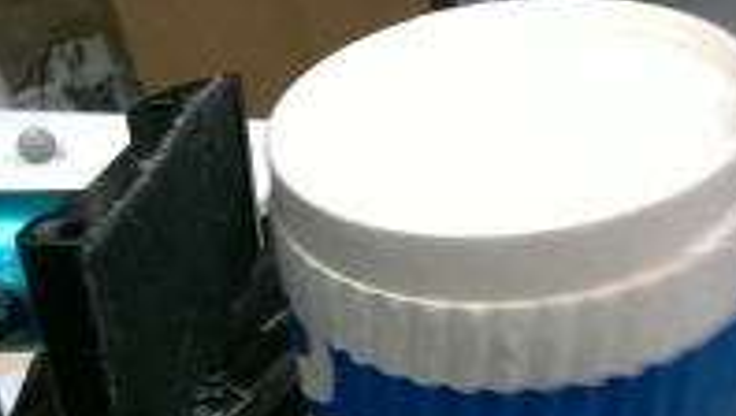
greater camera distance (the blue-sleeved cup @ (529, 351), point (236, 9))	Point (236, 9)
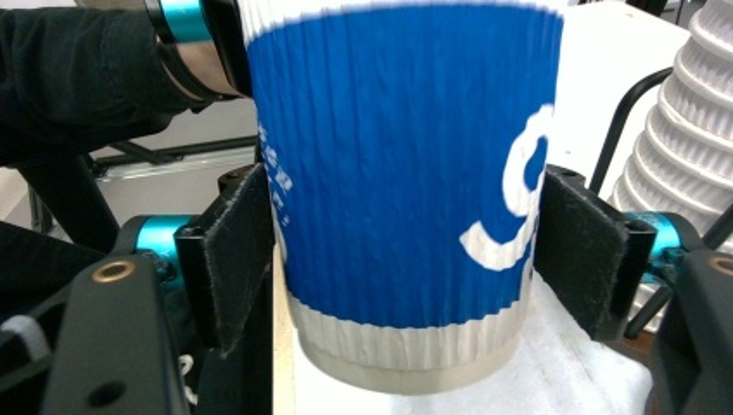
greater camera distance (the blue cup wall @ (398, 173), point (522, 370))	Point (522, 370)
